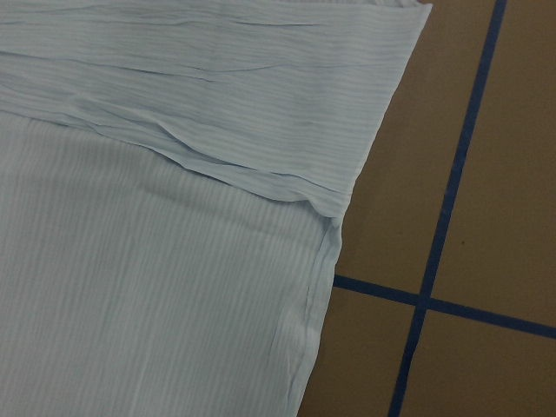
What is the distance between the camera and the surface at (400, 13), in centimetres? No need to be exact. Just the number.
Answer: 33
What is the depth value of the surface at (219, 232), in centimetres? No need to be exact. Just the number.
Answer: 32
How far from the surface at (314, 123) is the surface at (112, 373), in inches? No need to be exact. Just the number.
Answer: 10
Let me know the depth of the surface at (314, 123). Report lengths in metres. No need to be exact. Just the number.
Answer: 0.32
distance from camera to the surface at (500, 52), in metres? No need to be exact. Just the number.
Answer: 0.34
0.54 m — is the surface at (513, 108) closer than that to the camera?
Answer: Yes.
